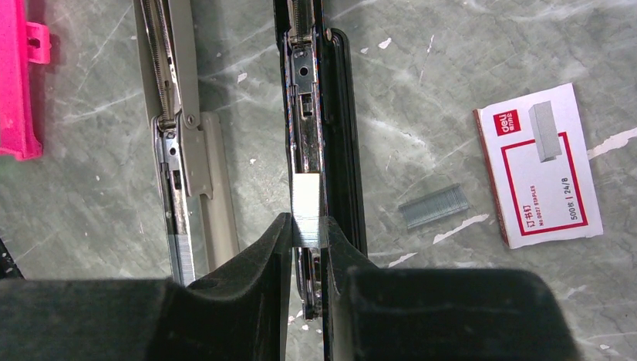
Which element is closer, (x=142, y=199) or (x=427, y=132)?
(x=427, y=132)

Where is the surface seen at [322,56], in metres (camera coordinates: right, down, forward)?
(0.002, -0.057, 0.153)

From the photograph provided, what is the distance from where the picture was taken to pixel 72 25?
22.3 centimetres

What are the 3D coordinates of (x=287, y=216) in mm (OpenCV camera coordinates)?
(-13, 15, 144)

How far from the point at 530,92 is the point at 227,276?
157 millimetres

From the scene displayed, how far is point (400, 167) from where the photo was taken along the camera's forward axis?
176 millimetres

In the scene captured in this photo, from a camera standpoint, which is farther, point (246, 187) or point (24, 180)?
point (24, 180)

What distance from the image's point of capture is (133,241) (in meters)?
0.233

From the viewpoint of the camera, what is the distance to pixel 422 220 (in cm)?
17.7

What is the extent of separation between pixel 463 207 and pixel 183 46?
17.1 cm

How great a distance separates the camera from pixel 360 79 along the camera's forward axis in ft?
0.578

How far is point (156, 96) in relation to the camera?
7.22 inches

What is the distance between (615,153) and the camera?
0.490ft

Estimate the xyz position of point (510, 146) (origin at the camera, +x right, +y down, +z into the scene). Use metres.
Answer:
(0.087, -0.016, 0.151)

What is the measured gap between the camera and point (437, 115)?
0.551 ft

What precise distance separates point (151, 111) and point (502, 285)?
19.2 cm

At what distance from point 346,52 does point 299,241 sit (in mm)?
98

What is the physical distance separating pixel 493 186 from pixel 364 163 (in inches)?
2.54

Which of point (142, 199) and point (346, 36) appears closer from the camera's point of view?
point (346, 36)

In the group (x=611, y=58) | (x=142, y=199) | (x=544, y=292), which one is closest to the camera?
(x=544, y=292)

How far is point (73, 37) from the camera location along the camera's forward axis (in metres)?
0.224

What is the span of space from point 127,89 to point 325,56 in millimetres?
141

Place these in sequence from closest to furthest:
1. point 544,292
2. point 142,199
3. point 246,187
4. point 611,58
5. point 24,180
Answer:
1. point 544,292
2. point 611,58
3. point 246,187
4. point 142,199
5. point 24,180
